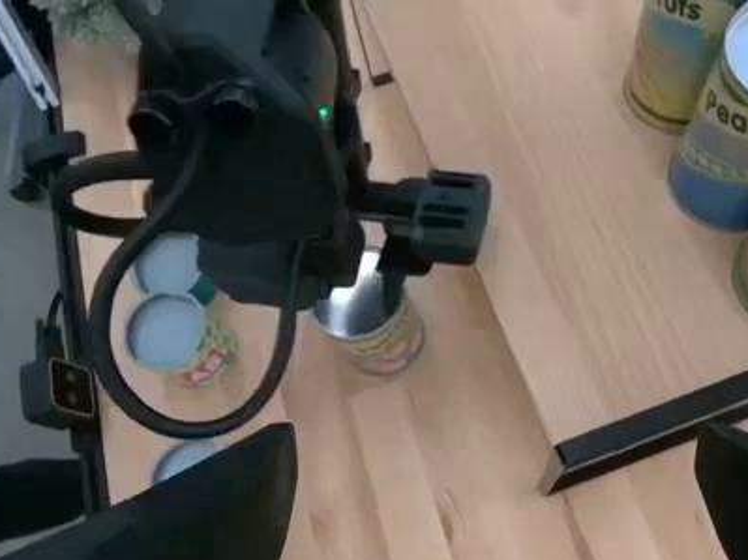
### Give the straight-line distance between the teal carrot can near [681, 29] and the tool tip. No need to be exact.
roughly 27 cm

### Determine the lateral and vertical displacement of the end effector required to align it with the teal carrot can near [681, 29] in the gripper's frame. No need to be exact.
right: 10 cm, then up: 9 cm

